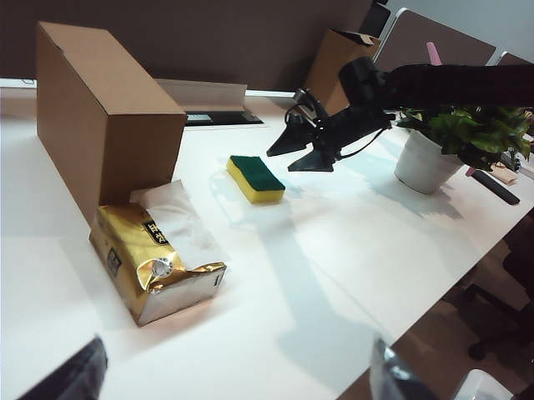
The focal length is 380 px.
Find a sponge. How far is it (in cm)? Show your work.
Location: (255, 177)
Opposite edges: (234, 155), (275, 203)
Apparent span = sqrt((275 - 234)**2 + (203 - 155)**2) = 63 px
Physical span ~ 12.0 cm
Depth = focal length * physical span / apparent span = 380 * 12.0 / 63 = 72.4 cm
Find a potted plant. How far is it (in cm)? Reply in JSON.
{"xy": [441, 142], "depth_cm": 86.4}
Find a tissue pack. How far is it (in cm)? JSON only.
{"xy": [154, 262], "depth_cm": 40.0}
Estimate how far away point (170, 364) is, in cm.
38.3
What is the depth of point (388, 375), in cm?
8.4
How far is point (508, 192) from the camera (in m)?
1.212
